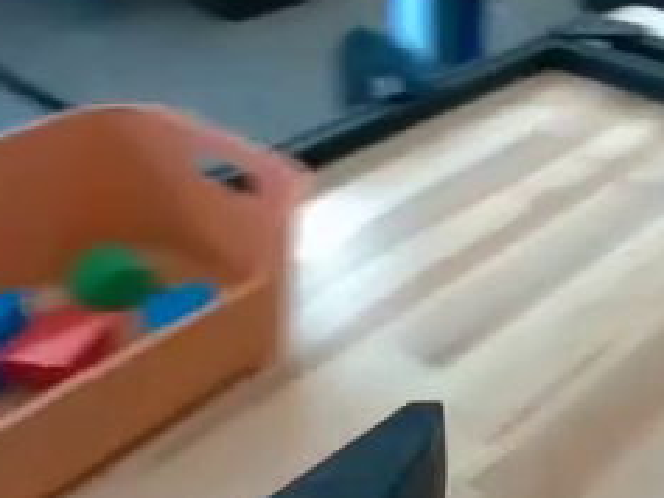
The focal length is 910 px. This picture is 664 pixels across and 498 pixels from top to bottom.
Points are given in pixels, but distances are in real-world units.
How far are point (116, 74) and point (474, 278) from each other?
288.4cm

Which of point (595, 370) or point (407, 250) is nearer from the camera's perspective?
point (595, 370)

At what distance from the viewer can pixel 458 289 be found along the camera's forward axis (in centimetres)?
45.2

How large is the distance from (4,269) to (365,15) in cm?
325.7

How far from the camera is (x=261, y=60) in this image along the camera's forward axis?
10.613 feet

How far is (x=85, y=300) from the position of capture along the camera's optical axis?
1.459 ft

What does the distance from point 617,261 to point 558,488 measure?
0.169 m

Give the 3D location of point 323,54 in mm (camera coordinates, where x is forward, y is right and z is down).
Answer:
(3237, -10, -665)

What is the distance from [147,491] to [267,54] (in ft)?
9.846

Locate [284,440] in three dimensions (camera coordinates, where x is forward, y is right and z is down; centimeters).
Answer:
(37.2, -1.7, 7.7)

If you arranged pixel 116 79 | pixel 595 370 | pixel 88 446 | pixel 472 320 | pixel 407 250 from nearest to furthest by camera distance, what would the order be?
pixel 88 446 < pixel 595 370 < pixel 472 320 < pixel 407 250 < pixel 116 79

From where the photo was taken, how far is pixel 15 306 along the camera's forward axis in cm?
41.0

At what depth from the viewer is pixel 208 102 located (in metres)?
2.955

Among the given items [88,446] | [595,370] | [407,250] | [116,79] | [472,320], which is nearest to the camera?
[88,446]

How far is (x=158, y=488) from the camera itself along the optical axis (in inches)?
14.07

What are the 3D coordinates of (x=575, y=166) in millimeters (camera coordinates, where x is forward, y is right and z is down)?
(557, 153, -52)

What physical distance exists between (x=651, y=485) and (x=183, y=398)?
18.8 centimetres

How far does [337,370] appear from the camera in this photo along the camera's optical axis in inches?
15.98

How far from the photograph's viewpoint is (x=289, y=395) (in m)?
0.394

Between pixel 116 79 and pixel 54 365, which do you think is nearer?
pixel 54 365

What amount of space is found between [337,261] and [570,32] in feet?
1.127

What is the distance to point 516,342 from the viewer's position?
0.411 meters

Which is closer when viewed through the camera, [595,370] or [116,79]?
[595,370]
